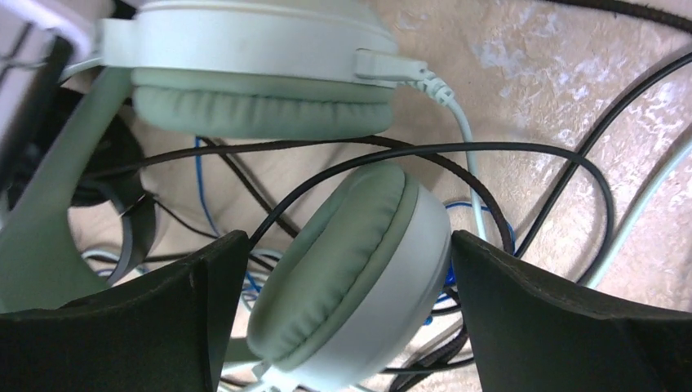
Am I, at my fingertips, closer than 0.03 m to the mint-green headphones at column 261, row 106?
No.
